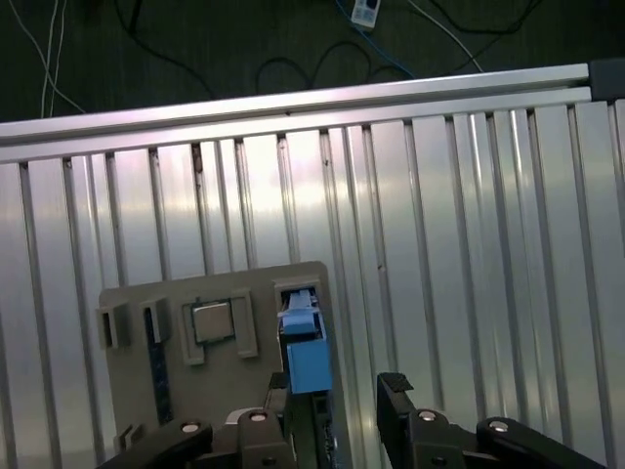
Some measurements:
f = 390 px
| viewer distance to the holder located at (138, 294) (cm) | 34.6 |
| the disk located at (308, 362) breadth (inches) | 0.9 |
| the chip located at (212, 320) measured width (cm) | 3.2 |
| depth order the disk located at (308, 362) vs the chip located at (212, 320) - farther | chip |
